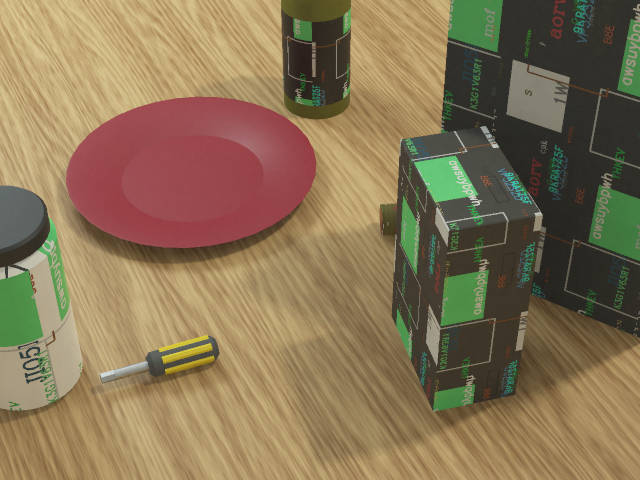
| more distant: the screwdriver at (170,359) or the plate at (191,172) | the plate |
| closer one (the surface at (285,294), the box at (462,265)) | the box at (462,265) |
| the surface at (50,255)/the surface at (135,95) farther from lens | the surface at (135,95) |
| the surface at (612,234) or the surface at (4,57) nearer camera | the surface at (612,234) |
